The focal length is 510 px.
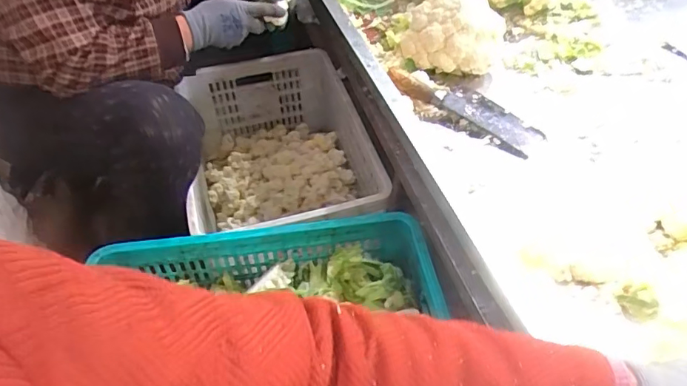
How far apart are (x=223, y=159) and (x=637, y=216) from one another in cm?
89.4

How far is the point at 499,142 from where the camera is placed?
2.675 feet

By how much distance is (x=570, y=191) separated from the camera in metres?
0.73

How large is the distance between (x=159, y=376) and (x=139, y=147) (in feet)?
1.87

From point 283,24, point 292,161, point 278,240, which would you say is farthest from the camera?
point 292,161

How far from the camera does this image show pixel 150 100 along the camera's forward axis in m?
0.71

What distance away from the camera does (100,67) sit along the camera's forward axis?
77.8 cm

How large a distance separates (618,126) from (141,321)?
0.85 metres

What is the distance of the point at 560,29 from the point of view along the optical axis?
3.397ft

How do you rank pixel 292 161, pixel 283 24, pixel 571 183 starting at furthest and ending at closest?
pixel 292 161, pixel 283 24, pixel 571 183

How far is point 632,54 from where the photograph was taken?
3.255 ft

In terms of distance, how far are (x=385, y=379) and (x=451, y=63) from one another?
720mm

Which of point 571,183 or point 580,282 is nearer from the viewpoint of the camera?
point 580,282

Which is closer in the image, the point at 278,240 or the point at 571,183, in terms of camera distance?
the point at 571,183

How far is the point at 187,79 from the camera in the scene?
1.18m

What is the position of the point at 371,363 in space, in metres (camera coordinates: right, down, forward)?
(0.018, 0.109, 0.322)

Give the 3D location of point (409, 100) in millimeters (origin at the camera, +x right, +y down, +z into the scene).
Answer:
(108, -152, 841)

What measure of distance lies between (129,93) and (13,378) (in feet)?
2.12

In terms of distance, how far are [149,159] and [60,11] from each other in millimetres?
261

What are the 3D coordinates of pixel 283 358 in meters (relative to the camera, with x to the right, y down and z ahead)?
(-0.033, 0.091, 0.277)

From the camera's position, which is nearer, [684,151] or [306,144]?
[684,151]

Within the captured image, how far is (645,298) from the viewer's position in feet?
1.91

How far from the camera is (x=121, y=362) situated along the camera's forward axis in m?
0.20
